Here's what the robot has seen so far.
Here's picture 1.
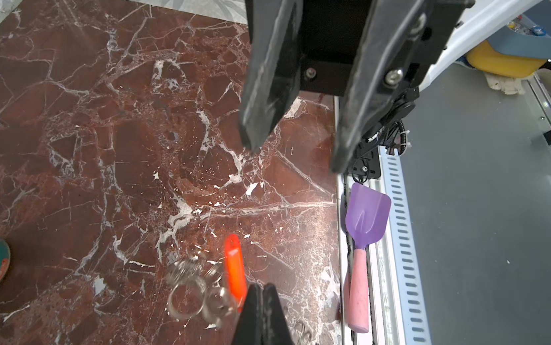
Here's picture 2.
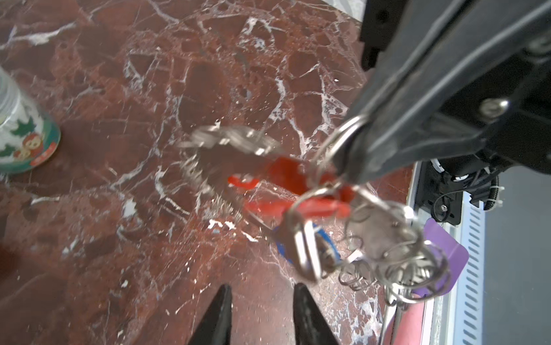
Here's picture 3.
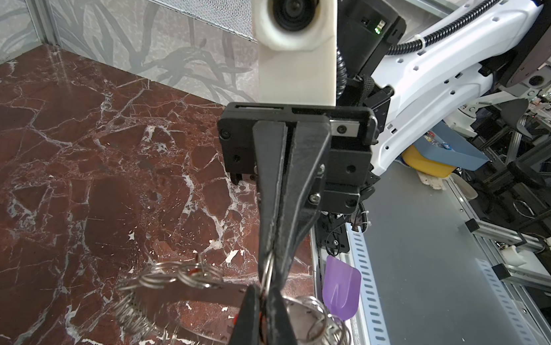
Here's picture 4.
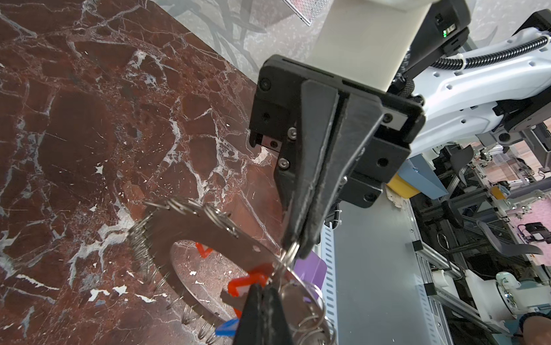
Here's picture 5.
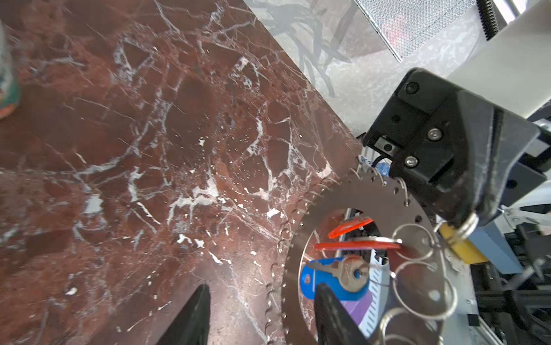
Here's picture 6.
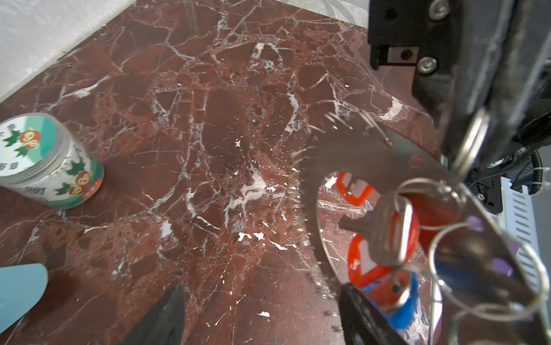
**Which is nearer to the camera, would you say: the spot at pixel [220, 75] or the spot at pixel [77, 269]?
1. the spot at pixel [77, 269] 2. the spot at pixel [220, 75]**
1

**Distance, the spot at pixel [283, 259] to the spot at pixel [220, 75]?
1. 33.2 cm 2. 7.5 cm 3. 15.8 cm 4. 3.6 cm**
1

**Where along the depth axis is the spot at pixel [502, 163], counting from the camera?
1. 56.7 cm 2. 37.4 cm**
2

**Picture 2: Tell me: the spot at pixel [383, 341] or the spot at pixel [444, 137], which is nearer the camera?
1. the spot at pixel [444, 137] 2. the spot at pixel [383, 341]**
1

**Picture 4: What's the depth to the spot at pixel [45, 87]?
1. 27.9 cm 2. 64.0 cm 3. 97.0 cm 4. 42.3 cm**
1

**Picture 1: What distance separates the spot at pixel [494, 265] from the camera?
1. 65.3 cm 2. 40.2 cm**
2

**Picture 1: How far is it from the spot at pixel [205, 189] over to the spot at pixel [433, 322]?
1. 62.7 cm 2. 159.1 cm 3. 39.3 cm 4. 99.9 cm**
3

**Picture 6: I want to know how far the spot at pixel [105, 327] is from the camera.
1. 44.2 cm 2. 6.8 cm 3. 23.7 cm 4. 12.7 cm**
3

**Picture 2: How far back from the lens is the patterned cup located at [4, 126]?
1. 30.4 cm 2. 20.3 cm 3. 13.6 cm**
2

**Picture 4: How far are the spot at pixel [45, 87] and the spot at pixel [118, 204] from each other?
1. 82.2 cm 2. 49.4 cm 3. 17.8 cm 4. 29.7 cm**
3

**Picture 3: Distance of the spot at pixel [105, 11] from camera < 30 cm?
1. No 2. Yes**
1

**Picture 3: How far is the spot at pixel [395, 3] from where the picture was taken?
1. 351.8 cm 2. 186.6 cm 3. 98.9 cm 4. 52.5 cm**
4

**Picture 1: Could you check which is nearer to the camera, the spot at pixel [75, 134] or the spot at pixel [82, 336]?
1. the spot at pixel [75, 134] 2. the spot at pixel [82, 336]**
2

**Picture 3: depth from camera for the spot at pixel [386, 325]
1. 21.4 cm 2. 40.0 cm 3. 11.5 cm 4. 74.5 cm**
2

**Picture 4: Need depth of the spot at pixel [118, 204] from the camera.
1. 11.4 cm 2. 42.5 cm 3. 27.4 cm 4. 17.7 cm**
3

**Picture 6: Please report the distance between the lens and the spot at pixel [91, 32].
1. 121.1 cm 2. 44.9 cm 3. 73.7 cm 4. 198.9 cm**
2

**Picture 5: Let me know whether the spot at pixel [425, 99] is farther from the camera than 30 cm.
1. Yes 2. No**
2

